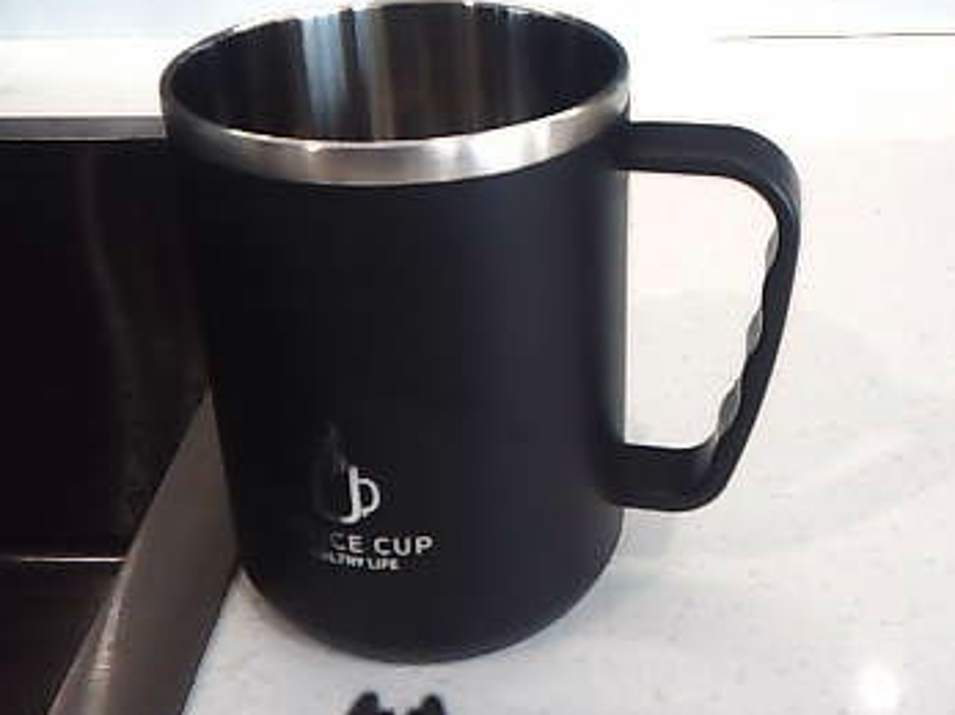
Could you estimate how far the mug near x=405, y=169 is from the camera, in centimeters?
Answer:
18.9 centimeters
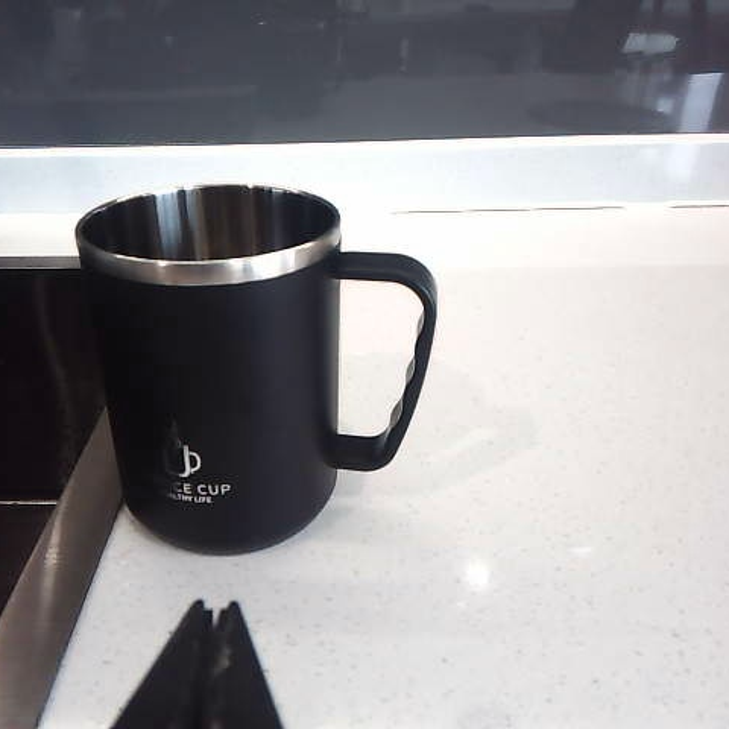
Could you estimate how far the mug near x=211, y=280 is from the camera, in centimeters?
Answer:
18.5 centimeters
